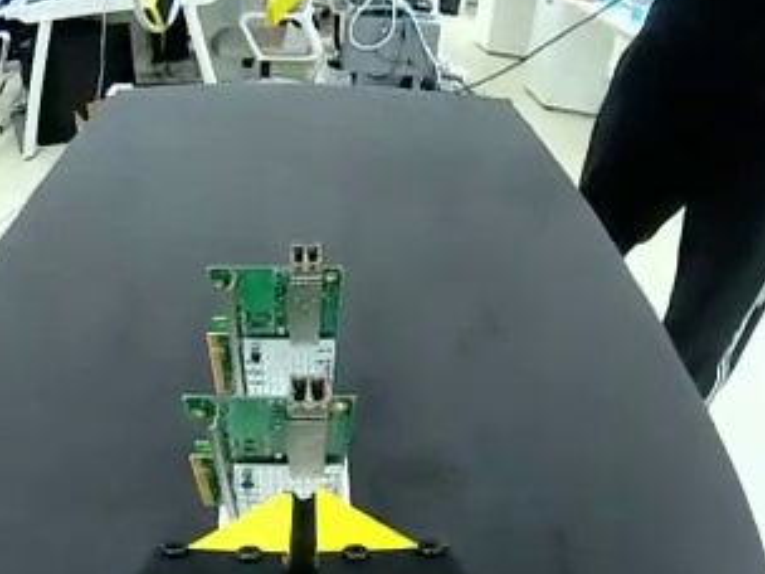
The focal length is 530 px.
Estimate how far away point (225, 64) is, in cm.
246.8
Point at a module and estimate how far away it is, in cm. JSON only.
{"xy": [278, 333], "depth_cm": 27.2}
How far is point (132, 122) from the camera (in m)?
0.711
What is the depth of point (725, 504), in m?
0.294
